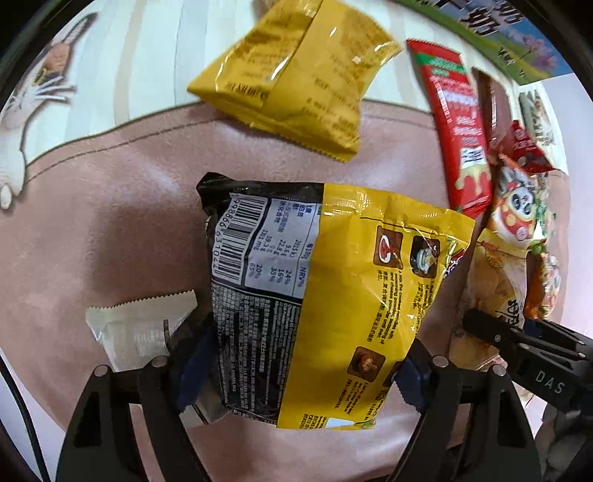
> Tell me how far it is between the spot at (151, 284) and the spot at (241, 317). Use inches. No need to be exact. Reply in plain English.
They're about 2 inches apart.
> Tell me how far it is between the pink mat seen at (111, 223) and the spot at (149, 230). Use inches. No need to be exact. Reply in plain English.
They're about 1 inch apart.
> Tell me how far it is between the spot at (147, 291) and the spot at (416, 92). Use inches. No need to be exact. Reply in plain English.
They're about 7 inches apart.
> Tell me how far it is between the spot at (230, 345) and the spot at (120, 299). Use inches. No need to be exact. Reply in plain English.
They're about 3 inches apart.
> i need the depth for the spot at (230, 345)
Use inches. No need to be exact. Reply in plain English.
Looks like 3 inches.
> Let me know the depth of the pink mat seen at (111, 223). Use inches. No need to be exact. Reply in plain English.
Estimated at 3 inches.
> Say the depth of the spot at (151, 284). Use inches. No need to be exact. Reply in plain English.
About 4 inches.
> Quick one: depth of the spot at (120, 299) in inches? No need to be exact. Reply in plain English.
Looks like 4 inches.
